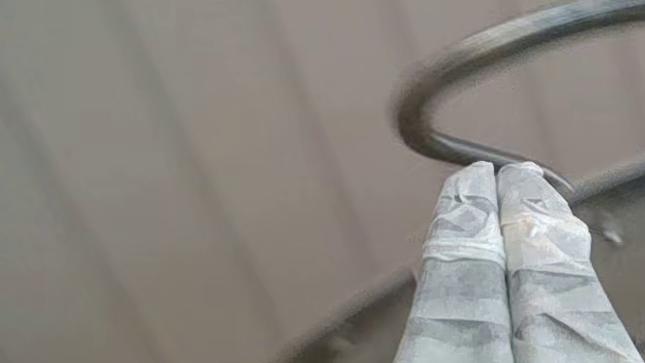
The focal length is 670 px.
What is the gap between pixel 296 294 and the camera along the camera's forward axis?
427 mm

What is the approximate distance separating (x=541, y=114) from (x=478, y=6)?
0.083 meters

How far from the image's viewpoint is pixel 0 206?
0.376 m

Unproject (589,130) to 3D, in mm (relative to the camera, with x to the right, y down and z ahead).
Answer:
(182, -35, 434)

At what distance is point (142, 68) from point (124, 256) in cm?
10.6

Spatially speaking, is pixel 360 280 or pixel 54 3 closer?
pixel 54 3

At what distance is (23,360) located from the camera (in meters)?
0.402

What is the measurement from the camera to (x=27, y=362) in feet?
1.320

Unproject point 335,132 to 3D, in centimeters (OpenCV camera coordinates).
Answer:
(1.0, -2.8, 40.2)

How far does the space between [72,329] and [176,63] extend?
0.164 metres

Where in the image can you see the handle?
(522,44)

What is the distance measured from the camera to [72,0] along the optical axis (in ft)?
1.173

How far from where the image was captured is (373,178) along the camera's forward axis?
0.415 m

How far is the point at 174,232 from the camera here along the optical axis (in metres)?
0.399

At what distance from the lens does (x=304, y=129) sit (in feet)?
1.305

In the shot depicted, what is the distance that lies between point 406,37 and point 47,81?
0.191m
